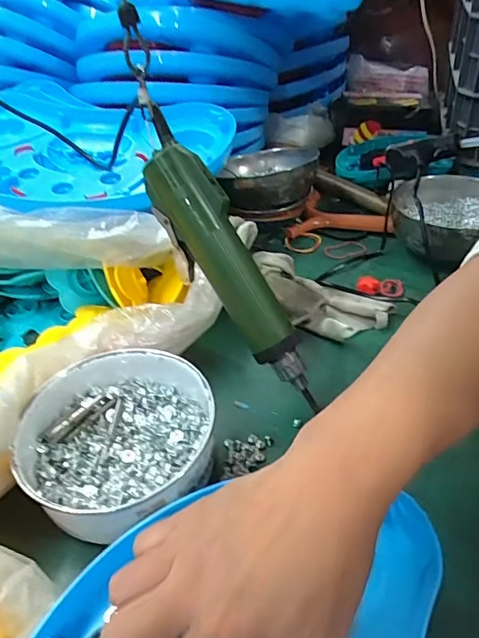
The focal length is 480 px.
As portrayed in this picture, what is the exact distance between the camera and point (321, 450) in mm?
232

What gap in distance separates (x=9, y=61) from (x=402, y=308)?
1.872ft

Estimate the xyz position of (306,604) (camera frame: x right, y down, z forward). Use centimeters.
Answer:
(2.8, 11.8, 19.8)

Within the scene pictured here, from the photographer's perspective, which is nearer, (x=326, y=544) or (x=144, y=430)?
(x=326, y=544)

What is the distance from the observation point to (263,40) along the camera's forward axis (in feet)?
1.955

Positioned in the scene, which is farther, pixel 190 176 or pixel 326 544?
pixel 190 176

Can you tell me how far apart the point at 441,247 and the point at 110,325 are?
36.0cm

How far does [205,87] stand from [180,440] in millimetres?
435

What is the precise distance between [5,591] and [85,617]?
45 millimetres

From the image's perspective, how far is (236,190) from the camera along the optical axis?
23.26 inches

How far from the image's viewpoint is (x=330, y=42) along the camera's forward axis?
0.696 meters

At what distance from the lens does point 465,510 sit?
33.8cm

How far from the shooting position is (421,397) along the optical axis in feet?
0.779

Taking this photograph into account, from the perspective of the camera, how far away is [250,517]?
21.9cm

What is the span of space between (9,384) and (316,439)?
0.726 feet

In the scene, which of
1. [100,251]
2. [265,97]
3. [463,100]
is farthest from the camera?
[265,97]

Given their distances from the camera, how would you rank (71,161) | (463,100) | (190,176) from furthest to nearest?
(463,100), (71,161), (190,176)

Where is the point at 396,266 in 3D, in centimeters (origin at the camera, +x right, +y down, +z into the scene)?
(18.5, -6.2, 56.6)

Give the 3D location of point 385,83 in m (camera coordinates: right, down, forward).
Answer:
(0.230, -0.370, 0.753)

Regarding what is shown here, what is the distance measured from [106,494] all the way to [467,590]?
0.798 ft

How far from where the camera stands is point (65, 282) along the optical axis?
0.482 meters

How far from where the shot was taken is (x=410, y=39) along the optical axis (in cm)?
79.4

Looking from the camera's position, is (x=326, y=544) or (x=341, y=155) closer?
(x=326, y=544)
